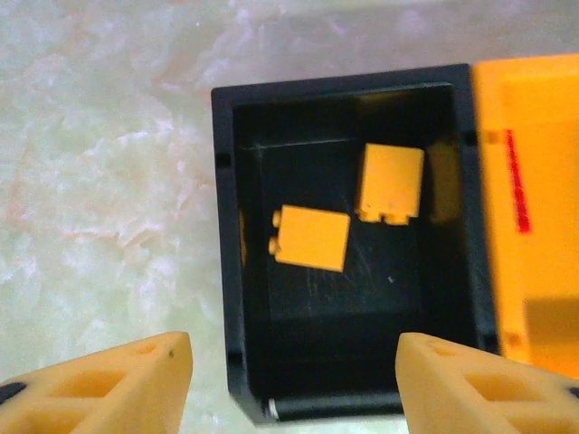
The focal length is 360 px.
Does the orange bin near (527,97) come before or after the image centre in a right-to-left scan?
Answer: before
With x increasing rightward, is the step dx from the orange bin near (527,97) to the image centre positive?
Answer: no
